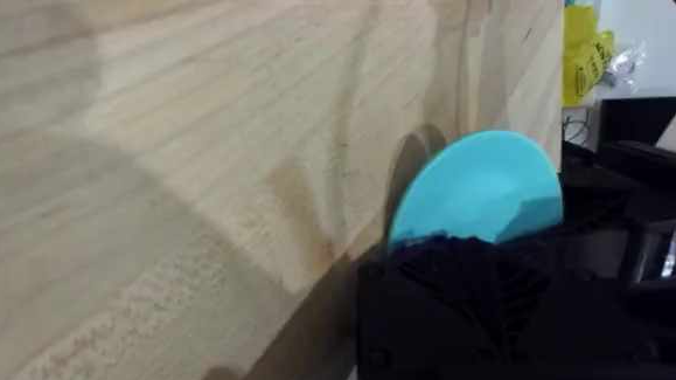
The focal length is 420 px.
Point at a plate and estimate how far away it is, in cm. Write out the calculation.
Location: (476, 192)
Opposite edges: (405, 192), (558, 182)
Size in the image = √((558 − 405)² + (192 − 182)²) = 153 px
True size ≈ 6.8 cm
Distance from the camera = focal length × true size ÷ size in the image = 420 × 6.8 ÷ 153 = 18.7 cm
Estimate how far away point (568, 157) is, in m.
1.21
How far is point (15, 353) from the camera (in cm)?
7.2
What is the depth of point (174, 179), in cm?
9.6
